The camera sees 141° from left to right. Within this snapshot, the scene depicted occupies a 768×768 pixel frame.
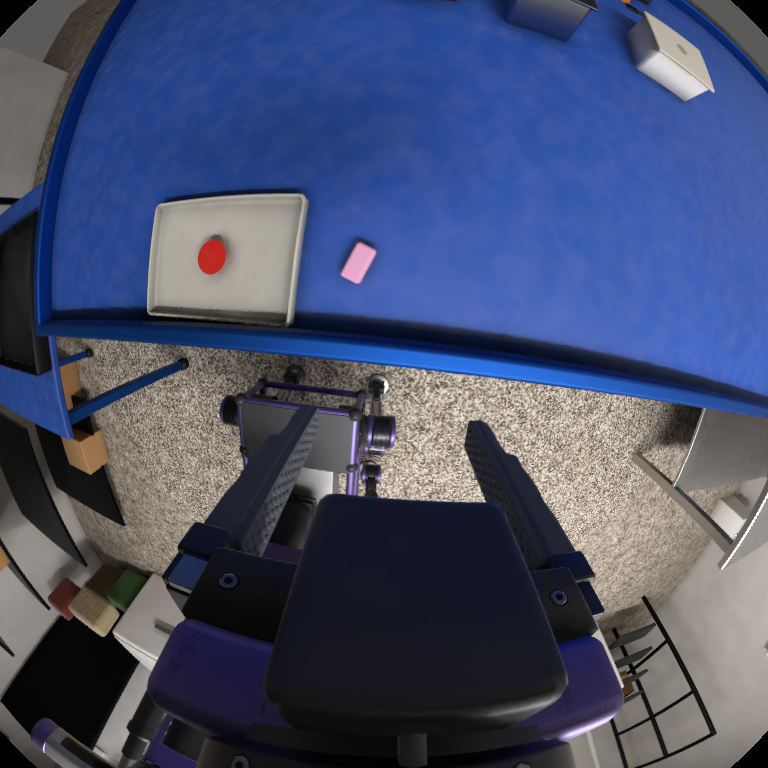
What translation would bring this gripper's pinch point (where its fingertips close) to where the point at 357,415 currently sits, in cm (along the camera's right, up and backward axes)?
(-6.7, -5.1, -56.3)

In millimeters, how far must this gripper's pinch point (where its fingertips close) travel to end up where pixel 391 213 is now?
310

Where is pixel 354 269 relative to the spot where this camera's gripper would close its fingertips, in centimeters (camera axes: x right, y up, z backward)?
(-4.1, 16.5, -20.0)

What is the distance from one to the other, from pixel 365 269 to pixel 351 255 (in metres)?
0.025

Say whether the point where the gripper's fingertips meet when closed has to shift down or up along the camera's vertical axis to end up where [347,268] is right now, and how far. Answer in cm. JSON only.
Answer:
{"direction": "up", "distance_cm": 16.7}

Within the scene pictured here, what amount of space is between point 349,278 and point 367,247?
45mm

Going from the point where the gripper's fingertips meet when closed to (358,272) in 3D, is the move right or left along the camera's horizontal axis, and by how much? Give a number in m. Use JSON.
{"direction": "left", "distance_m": 0.036}

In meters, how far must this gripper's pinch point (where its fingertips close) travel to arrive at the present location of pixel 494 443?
0.055

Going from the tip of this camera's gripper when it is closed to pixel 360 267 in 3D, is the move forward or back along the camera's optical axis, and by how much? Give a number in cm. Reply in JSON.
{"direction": "forward", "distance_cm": 19.9}

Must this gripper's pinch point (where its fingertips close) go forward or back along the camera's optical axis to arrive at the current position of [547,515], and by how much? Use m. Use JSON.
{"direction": "back", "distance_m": 0.079}

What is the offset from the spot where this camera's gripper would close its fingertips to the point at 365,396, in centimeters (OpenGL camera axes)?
(-5.6, -1.1, -70.1)

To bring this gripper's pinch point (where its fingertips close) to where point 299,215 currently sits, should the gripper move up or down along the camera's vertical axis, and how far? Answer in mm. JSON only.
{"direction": "up", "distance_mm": 237}

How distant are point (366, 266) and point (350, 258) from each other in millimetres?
22

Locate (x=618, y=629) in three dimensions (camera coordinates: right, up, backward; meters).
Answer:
(2.647, -2.772, -2.007)

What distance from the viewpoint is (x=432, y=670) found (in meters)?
0.021

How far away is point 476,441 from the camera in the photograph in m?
0.146

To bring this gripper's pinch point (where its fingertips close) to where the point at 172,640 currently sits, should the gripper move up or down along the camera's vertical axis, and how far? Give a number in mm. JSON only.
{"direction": "down", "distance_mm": 20}

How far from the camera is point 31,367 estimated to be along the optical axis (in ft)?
1.672

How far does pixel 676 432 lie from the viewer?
1.287 meters

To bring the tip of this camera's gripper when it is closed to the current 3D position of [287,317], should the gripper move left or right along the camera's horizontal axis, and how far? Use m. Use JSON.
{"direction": "left", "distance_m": 0.130}
